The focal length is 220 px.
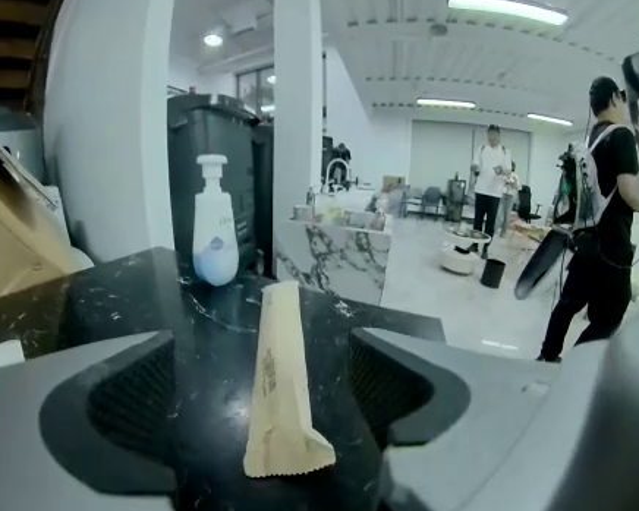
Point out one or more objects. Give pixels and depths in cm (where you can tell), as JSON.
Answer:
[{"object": "black counter", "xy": [116, 290], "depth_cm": 22.8}, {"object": "strip light", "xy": [507, 9]}]

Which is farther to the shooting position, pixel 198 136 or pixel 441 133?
pixel 441 133

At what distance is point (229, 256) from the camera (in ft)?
0.92

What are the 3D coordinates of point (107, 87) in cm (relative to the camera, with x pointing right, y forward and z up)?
(-73.6, 41.8, 59.4)

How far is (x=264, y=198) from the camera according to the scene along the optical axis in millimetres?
1447

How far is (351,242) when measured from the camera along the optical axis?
2.828ft

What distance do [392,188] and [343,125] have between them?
2267 millimetres

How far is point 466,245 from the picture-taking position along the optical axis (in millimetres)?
2532

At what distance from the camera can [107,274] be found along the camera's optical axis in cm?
25.7

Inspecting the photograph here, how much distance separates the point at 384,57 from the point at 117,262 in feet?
14.71

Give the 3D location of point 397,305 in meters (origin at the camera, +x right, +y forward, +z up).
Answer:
(0.728, 2.082, -0.465)

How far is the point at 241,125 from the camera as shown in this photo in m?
0.94

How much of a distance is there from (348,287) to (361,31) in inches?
129.18

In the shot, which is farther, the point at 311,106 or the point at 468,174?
the point at 468,174

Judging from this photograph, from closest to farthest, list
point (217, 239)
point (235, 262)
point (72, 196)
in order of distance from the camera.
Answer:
point (217, 239)
point (235, 262)
point (72, 196)

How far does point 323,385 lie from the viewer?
0.17 meters

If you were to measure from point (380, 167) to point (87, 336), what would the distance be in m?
6.92

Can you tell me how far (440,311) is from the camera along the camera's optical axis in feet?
6.51
